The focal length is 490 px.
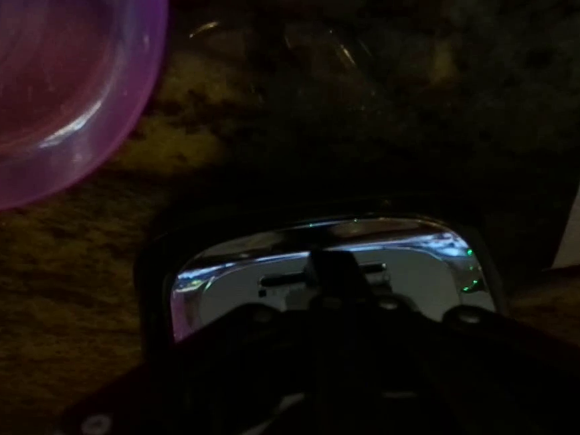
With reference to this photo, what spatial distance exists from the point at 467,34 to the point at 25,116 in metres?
0.171

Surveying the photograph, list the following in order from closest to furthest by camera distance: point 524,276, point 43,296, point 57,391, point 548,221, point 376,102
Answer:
1. point 376,102
2. point 43,296
3. point 548,221
4. point 524,276
5. point 57,391

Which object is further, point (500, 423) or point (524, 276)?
point (524, 276)

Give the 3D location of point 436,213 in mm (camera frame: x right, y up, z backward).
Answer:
(62, 1, -218)

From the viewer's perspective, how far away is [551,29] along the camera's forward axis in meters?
0.204

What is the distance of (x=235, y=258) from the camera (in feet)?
0.674

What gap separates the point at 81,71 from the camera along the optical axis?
165 millimetres

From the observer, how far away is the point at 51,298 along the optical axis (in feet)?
0.949

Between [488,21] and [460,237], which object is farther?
[460,237]

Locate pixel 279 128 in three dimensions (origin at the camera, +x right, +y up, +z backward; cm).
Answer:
(-0.5, 3.9, -21.8)

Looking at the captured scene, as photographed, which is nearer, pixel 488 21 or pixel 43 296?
pixel 488 21

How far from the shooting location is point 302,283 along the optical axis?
8.22 inches

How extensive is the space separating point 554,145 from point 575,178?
0.117 feet

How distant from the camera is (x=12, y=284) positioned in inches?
10.68

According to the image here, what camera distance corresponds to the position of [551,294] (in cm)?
38.3

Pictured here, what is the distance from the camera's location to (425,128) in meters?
0.233

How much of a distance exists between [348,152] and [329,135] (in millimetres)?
15

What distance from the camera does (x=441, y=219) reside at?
217 millimetres

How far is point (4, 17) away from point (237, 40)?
0.078 metres

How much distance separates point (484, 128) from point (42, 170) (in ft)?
0.637

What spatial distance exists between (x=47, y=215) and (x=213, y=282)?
9.8 centimetres

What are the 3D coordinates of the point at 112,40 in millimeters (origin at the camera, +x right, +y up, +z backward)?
(-58, 58, -157)

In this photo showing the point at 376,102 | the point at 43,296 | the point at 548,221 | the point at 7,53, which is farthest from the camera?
the point at 548,221
